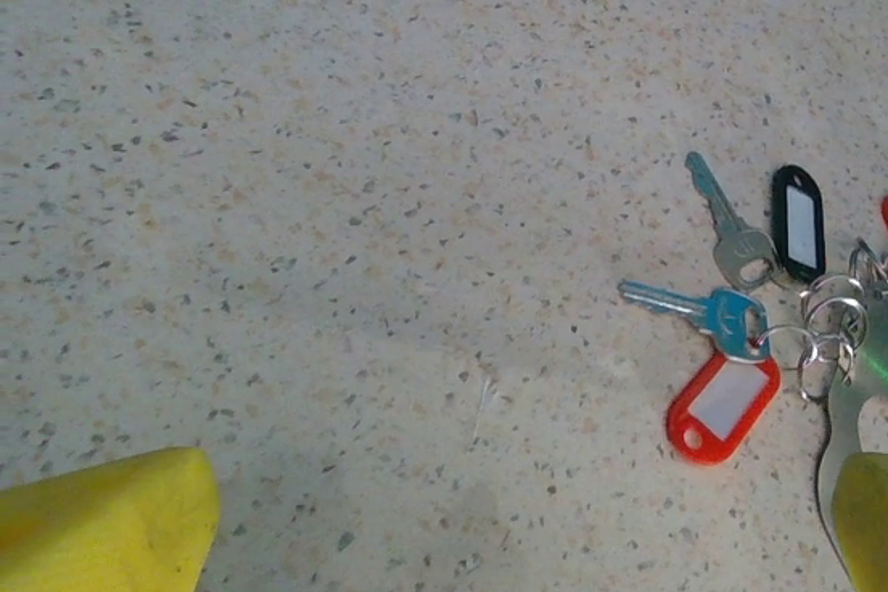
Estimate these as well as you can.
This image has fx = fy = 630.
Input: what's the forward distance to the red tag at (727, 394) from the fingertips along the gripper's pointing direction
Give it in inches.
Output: 3.5 in
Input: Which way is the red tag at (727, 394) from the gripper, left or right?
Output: right
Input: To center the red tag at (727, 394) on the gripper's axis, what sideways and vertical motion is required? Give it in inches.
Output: 2.5 in to the right and 2.2 in down
